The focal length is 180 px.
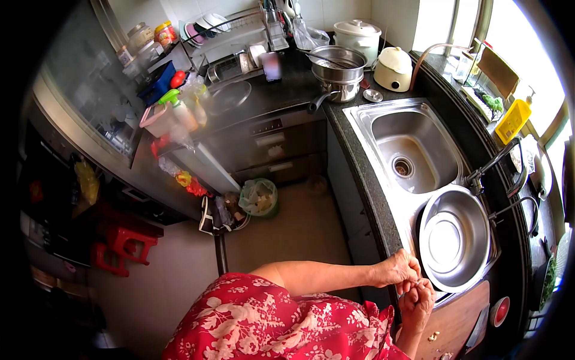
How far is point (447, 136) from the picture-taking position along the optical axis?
56.1 cm

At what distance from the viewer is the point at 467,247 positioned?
42.9 cm

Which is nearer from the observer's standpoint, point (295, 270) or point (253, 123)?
point (295, 270)

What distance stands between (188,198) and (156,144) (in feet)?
1.413

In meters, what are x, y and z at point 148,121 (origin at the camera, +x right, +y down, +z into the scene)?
(-0.676, -0.274, 0.600)

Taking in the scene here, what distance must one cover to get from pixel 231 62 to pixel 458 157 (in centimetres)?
127.0

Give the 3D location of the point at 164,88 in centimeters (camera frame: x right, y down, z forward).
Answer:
(-62.2, -43.6, 61.4)

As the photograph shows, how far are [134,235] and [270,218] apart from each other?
157.8 cm

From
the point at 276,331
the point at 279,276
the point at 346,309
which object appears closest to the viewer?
the point at 276,331

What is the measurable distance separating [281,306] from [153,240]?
185.6cm

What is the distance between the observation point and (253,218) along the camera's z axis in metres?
1.314

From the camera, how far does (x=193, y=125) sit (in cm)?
72.0

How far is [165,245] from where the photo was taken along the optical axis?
1.335m

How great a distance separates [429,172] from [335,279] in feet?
2.273

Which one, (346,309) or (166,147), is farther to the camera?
(166,147)

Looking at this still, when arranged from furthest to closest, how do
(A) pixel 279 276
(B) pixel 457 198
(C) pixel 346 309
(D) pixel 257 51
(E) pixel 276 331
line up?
(D) pixel 257 51 → (B) pixel 457 198 → (A) pixel 279 276 → (C) pixel 346 309 → (E) pixel 276 331

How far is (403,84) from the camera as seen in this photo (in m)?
0.640

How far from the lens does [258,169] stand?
1.199 m

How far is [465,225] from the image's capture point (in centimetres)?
46.4

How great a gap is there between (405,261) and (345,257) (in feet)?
3.162

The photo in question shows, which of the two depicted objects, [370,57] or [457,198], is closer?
[457,198]

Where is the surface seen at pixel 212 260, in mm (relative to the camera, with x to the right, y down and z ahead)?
(-659, 622, 1245)

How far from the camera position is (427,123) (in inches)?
24.78
